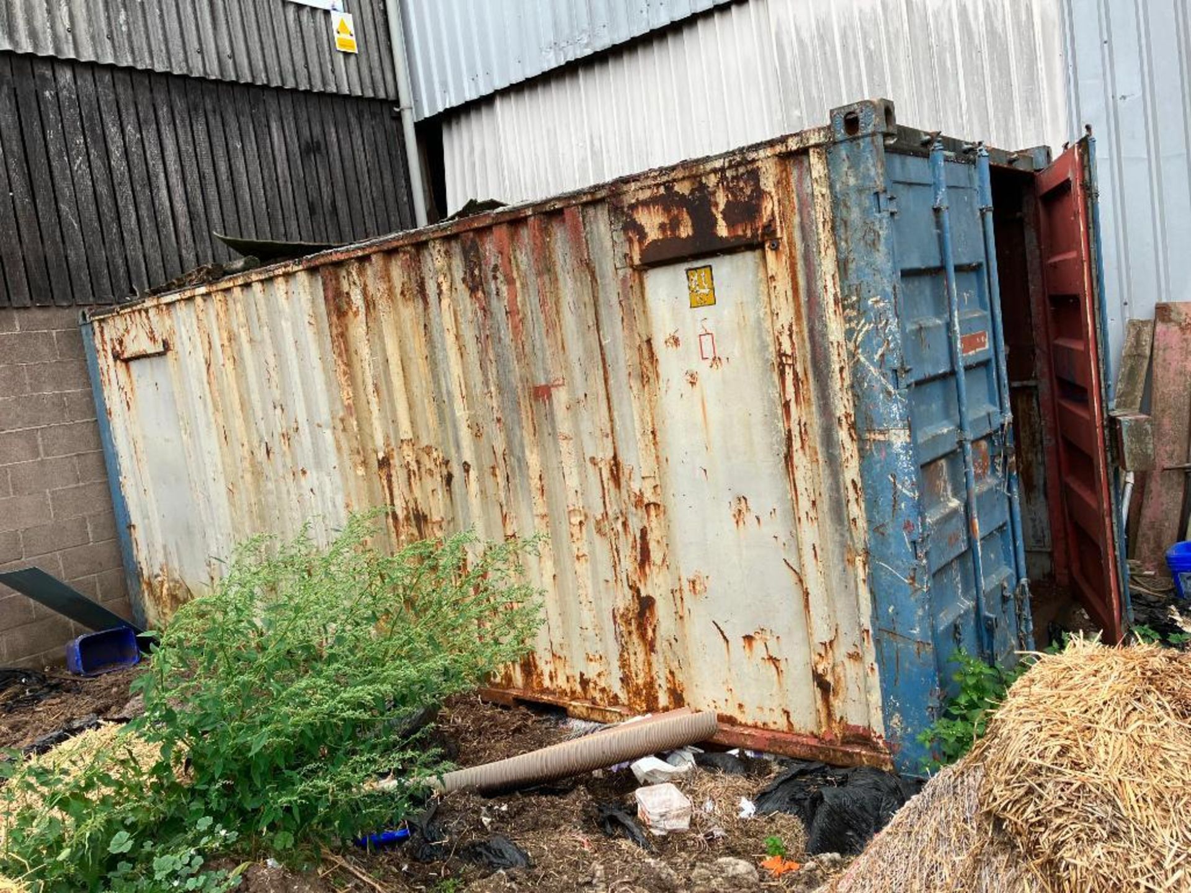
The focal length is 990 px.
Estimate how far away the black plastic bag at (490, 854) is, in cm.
358.4
